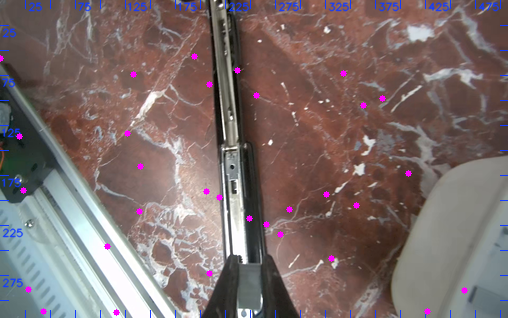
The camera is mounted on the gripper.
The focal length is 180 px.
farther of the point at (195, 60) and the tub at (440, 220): the point at (195, 60)
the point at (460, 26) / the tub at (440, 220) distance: 0.158 metres
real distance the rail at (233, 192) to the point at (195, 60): 0.141 metres
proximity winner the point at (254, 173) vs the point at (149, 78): the point at (254, 173)
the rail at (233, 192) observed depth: 0.151 metres
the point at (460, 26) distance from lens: 0.154 metres
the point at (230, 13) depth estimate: 0.164 metres
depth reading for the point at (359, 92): 0.165 metres
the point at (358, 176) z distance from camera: 0.161 metres
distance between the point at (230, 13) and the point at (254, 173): 0.139 metres
